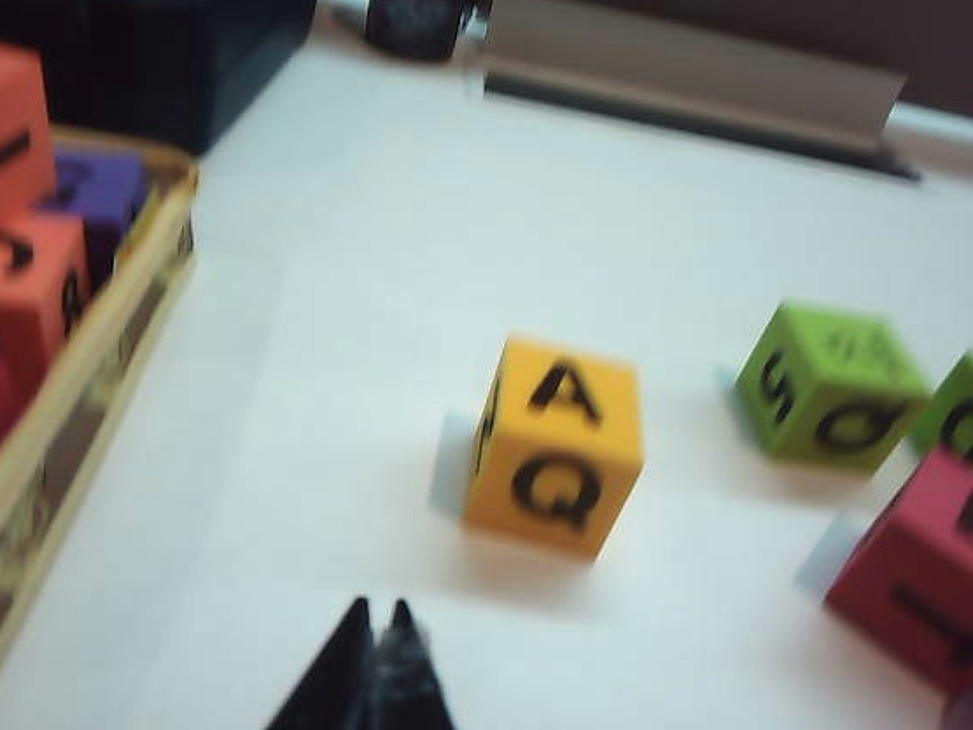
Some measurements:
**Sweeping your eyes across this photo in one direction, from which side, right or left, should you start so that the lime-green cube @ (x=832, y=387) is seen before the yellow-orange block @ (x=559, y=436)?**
Right

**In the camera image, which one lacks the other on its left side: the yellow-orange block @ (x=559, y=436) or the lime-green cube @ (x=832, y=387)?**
The yellow-orange block

